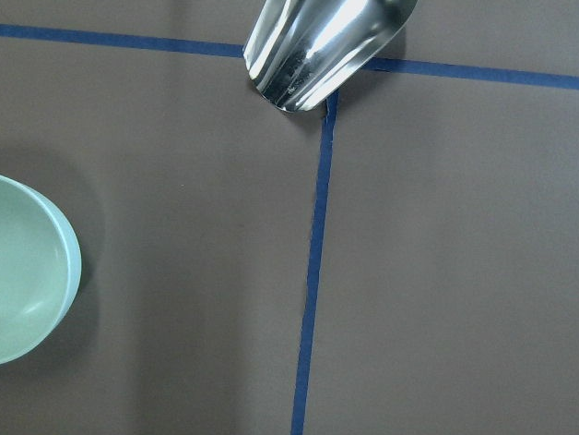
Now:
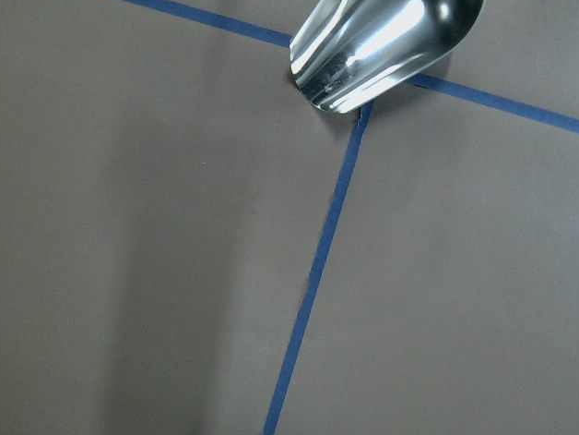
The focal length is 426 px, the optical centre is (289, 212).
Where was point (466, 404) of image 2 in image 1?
[492, 381]
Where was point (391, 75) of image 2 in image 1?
[349, 62]
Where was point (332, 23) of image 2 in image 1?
[280, 25]
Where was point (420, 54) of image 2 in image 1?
[374, 37]
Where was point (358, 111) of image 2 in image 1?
[324, 105]
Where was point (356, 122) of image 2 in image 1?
[324, 117]
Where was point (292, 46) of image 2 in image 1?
[246, 55]
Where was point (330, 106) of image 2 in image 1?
[295, 106]
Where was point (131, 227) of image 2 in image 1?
[121, 262]
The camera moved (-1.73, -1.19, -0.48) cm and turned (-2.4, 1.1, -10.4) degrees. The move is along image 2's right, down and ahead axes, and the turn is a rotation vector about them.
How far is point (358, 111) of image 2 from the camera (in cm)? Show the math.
In image 1: (324, 105)
Lens distortion: small
With the camera's turn undone = (324, 105) rotated by (2.4, -1.1, 10.4) degrees = (337, 94)
Parallax in x = 337 - 358 = -21 px
Pixels from centre = 337 - 289 = 48 px
Depth = (focal length × move right - pixels from centre × move ahead) / parallax = (426 × (-1.73) - 48 × (-0.48)) / (-21) = (-736.98 - (-23.04)) / (-21) = -713.94 / (-21) = 34.0 cm
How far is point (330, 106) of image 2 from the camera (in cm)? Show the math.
In image 1: (295, 106)
Lens distortion: small
With the camera's turn undone = (295, 106) rotated by (2.4, -1.1, 10.4) degrees = (308, 89)
Parallax in x = 308 - 330 = -22 px
Pixels from centre = 308 - 289 = 19 px
Depth = (focal length × move right - pixels from centre × move ahead) / parallax = (426 × (-1.73) - 19 × (-0.48)) / (-22) = (-736.98 - (-9.12)) / (-22) = -727.86 / (-22) = 33.1 cm
